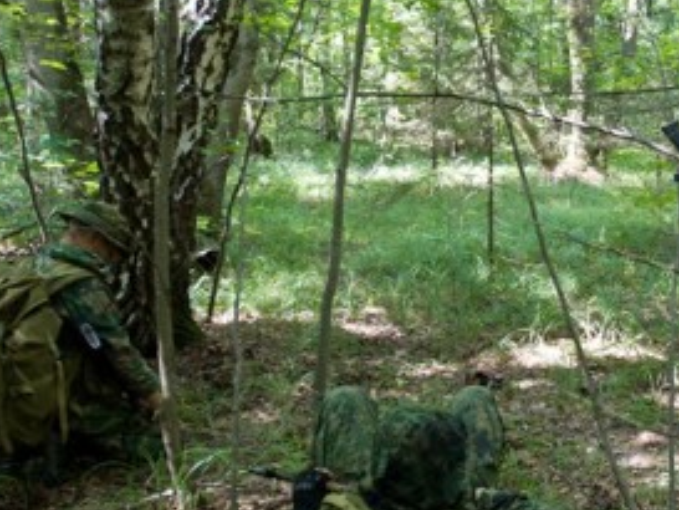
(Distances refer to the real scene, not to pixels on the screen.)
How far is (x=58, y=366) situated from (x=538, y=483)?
2.22m

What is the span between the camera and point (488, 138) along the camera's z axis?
762 cm

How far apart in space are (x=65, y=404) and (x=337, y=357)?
2241 mm

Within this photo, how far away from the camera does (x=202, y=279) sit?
722 cm

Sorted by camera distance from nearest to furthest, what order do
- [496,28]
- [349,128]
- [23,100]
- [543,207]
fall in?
[349,128] → [496,28] → [23,100] → [543,207]

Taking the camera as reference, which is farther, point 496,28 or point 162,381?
point 496,28

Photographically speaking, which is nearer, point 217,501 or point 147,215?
point 217,501

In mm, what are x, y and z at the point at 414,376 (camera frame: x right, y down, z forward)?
(467, 759, 5466)

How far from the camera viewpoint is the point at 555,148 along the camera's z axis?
13862 mm

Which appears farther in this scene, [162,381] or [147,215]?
[147,215]

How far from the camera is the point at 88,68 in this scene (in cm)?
1011

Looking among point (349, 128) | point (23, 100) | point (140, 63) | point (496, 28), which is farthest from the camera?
point (23, 100)

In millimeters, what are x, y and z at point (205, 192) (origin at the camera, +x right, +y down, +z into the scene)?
(-1013, -460, 6981)

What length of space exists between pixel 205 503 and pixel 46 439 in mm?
758

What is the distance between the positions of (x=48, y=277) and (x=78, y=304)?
0.55 ft

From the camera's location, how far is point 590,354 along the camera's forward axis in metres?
6.15

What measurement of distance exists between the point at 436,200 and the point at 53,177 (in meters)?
4.44

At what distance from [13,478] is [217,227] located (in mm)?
3362

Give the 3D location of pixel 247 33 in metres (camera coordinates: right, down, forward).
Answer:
(-0.69, -1.68, 7.09)

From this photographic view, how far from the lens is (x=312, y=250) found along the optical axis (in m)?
8.48

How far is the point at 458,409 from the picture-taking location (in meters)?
3.82

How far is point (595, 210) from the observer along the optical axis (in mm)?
10806

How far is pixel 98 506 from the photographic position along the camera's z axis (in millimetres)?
3798
